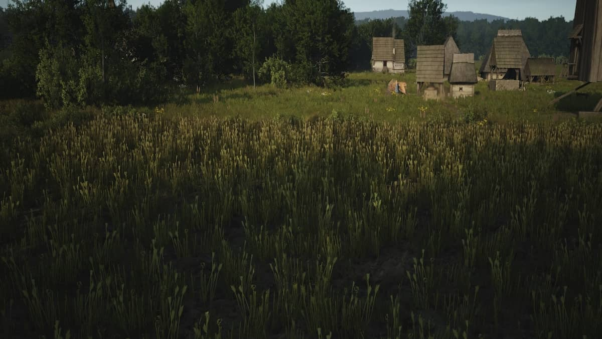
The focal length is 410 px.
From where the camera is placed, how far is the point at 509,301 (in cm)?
339

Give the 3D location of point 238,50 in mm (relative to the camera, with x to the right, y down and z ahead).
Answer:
(-4706, -8921, 31047)

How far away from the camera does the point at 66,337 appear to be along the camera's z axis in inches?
100

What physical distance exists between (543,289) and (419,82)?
70.6ft

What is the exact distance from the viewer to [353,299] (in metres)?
3.36

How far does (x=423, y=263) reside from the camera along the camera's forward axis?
13.5 ft

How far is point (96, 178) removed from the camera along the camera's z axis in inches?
263

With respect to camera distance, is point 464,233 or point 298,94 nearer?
point 464,233

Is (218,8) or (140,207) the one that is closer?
(140,207)

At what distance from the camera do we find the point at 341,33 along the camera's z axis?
95.9 ft

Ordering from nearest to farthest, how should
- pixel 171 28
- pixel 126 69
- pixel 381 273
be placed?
1. pixel 381 273
2. pixel 126 69
3. pixel 171 28

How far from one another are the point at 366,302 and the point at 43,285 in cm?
261

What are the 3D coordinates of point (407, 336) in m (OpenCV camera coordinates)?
(0.79, 1.24, 3.05)

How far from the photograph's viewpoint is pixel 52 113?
14086 millimetres

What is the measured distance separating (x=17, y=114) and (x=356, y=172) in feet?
39.5

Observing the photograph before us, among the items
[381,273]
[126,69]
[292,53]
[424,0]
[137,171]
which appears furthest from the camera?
[424,0]

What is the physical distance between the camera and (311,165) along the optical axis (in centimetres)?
720

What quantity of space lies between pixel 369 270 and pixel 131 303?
2.14 metres

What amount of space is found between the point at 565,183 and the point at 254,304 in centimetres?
527

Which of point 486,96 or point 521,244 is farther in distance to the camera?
point 486,96

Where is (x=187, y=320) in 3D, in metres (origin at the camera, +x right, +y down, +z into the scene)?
(-0.88, 1.18, 3.22)

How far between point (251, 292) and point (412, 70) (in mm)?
73009

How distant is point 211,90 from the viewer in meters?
26.2
